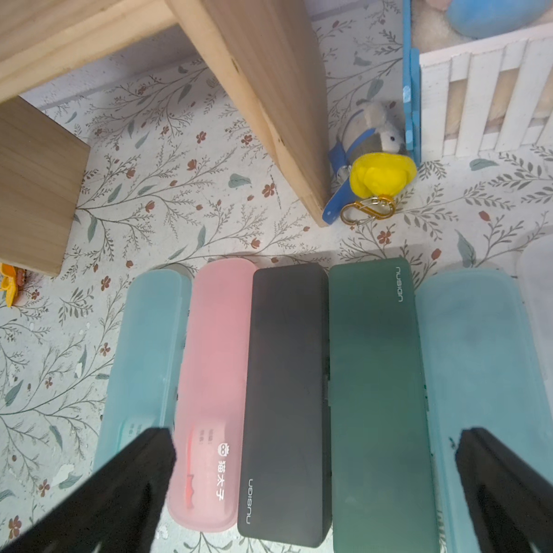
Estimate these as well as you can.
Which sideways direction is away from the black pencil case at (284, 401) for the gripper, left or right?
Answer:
right
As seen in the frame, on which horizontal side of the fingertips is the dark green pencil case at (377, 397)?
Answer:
right
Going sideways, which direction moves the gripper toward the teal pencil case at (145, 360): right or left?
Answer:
left
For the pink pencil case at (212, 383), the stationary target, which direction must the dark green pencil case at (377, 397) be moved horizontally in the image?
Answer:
left
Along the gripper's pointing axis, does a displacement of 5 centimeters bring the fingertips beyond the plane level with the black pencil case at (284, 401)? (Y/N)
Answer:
N
